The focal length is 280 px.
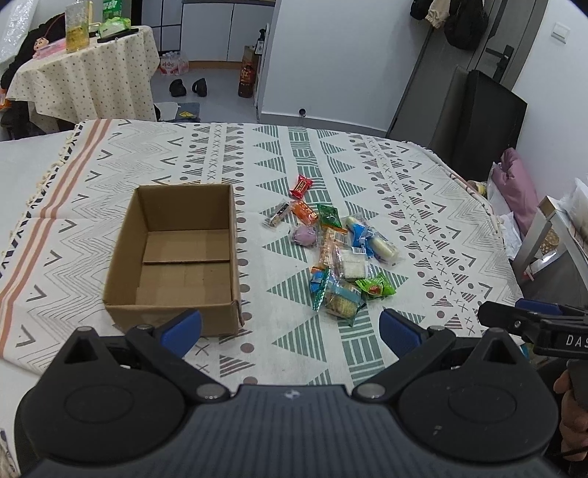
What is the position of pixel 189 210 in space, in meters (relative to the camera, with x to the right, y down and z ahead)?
(-0.160, -0.055, 0.409)

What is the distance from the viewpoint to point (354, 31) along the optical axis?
1.196m

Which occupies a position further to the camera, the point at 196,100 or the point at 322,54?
the point at 196,100

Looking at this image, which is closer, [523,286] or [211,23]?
[523,286]

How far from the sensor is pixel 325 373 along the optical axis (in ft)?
1.100

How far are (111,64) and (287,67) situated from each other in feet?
3.533

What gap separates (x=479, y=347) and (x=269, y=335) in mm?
317

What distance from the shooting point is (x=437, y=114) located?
1.275 metres

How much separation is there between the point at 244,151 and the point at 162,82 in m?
2.046

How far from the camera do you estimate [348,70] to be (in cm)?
141.5

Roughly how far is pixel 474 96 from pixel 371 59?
97.5 cm

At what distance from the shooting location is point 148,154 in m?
0.582

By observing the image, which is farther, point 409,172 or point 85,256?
point 409,172

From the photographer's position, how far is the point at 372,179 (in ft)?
2.114

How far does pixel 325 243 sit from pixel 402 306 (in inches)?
6.68

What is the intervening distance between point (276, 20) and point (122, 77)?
0.974m

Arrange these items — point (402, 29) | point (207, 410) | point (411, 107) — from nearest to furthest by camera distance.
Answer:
1. point (207, 410)
2. point (402, 29)
3. point (411, 107)

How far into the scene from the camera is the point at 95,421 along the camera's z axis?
3.9cm

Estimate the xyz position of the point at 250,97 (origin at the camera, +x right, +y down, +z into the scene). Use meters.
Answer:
(-0.306, -1.124, 1.859)

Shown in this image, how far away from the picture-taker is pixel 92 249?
15.17 inches

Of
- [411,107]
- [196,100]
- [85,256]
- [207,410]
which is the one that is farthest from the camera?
[196,100]

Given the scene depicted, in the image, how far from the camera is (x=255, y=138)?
2.234 ft

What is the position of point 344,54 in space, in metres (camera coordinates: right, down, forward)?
(0.323, -1.139, 1.326)
